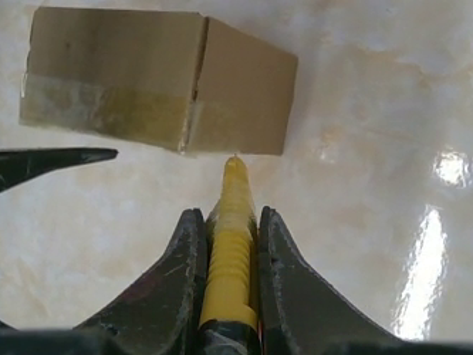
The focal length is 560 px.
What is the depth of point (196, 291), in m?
0.094
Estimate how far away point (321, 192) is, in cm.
32.4
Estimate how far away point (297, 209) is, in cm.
33.1
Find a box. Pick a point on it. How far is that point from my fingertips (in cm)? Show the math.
Where the fingertips would meet: pixel (240, 222), depth ≈ 14.9 cm
Box: pixel (176, 81), depth ≈ 24.9 cm
Forward = object depth - fingertip depth = 24.9 - 14.9 = 10.0 cm
Right of the fingertips ≈ -3.1 cm
Down from the fingertips ≈ -4.9 cm
Total distance = √(forward² + right² + down²) = √(10.0² + (-3.1)² + (-4.9)²) = 11.6 cm
